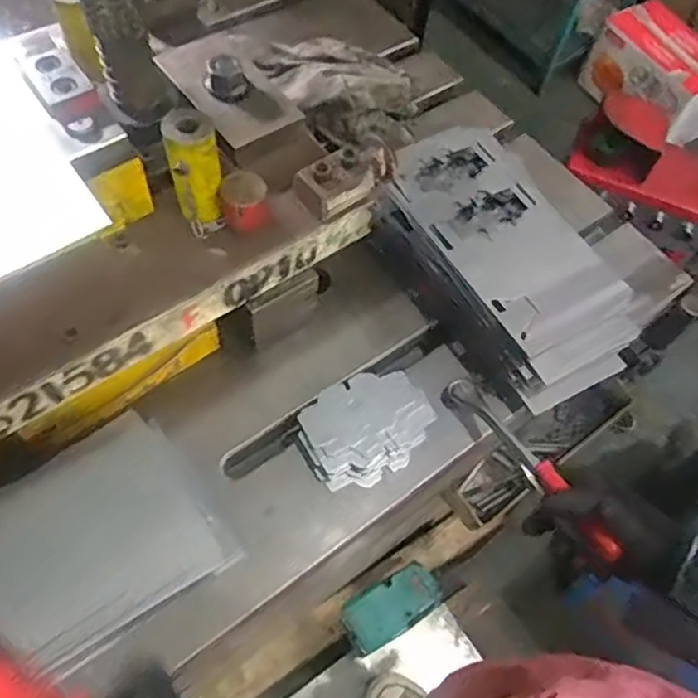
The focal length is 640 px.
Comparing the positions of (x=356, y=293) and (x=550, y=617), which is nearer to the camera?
(x=356, y=293)

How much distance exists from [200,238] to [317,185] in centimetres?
11.3

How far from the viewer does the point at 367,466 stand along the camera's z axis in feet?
1.959

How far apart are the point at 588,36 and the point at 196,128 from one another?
2398 millimetres

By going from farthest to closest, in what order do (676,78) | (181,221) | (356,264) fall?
(676,78) → (356,264) → (181,221)

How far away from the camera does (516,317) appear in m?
0.608

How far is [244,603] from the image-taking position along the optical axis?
0.553 m

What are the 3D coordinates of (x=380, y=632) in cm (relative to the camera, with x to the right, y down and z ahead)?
(5.8, 52.9, 121.3)

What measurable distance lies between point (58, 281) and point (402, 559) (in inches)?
42.42

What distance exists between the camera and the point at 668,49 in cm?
232.5

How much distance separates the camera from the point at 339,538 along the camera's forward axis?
1.970ft

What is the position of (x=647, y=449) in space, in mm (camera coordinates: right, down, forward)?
(868, 292, 1860)

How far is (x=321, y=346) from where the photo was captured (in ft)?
2.279

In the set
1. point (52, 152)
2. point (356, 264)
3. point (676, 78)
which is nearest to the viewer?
point (52, 152)

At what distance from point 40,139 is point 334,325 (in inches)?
13.04

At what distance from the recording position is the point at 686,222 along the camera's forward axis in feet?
3.942

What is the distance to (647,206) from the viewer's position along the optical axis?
1.194 meters

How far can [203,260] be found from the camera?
55.1cm

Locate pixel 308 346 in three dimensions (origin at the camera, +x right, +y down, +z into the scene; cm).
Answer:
(-4.3, -0.3, 69.3)

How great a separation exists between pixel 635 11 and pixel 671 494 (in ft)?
5.687

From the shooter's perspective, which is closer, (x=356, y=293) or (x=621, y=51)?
(x=356, y=293)

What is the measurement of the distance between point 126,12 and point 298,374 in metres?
0.361

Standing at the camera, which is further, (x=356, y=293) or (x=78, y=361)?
(x=356, y=293)
